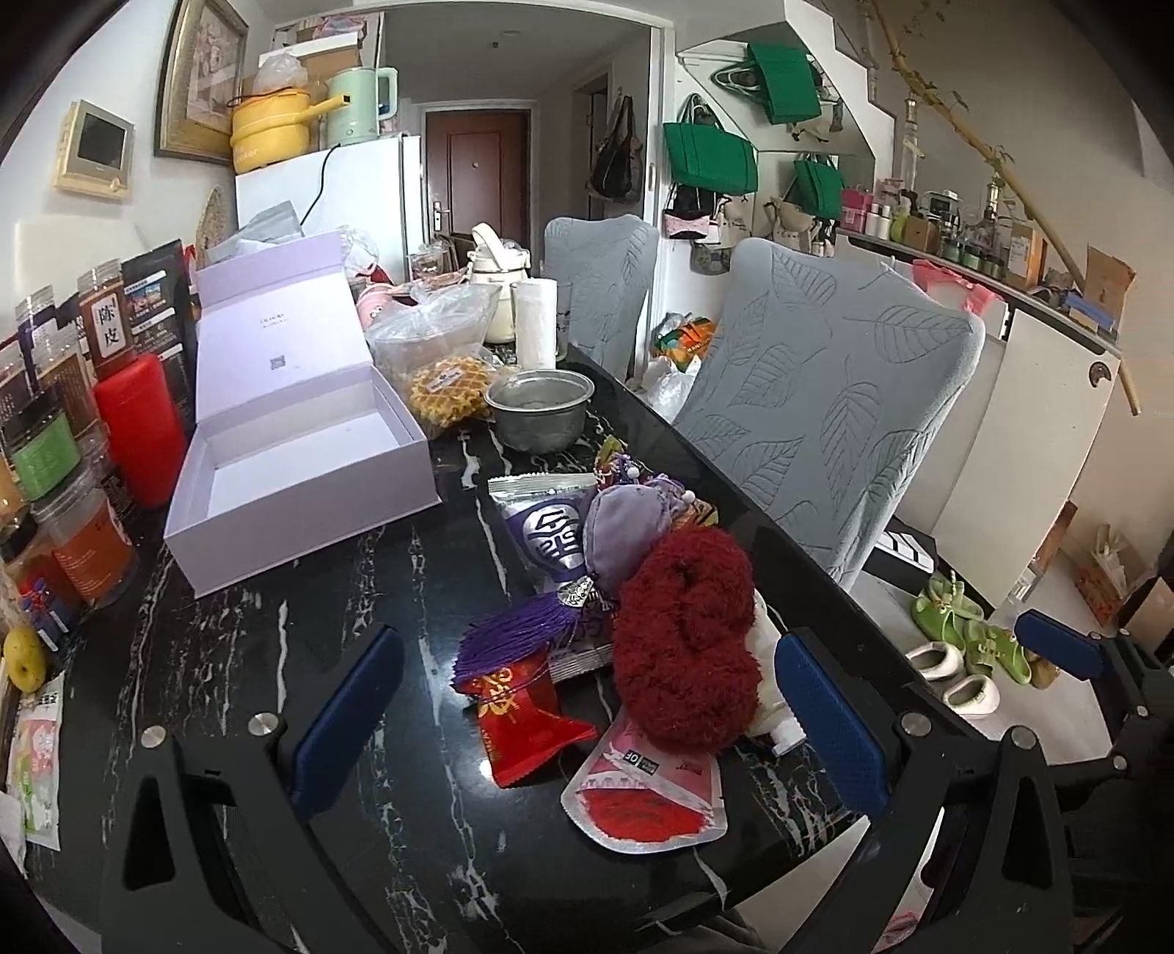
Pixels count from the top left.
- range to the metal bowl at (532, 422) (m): 0.37
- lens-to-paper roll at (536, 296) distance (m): 0.46
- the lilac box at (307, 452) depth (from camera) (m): 0.40
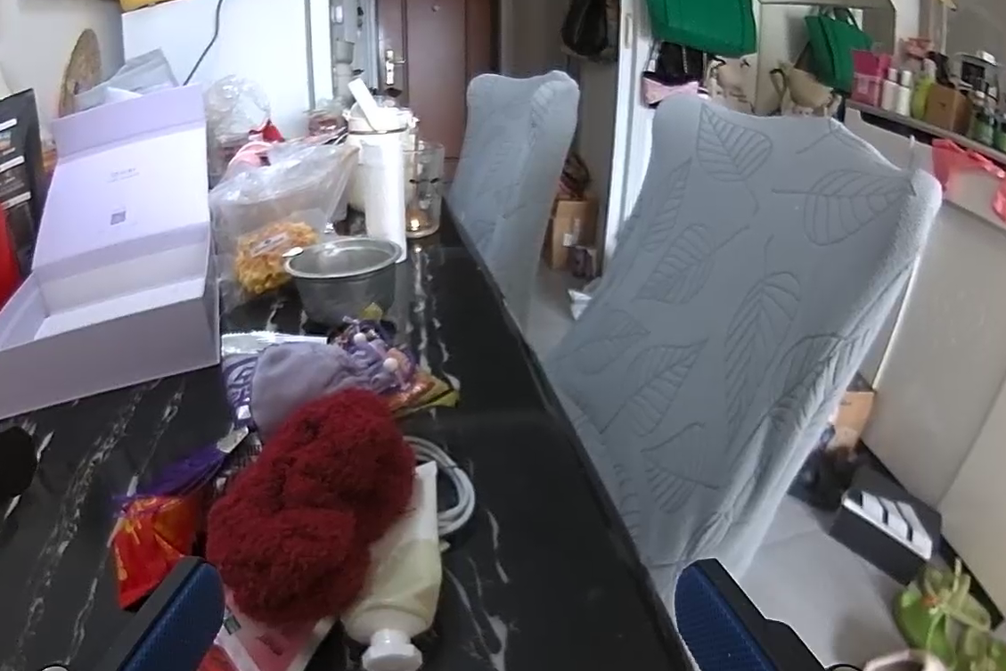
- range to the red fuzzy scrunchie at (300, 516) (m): 0.20
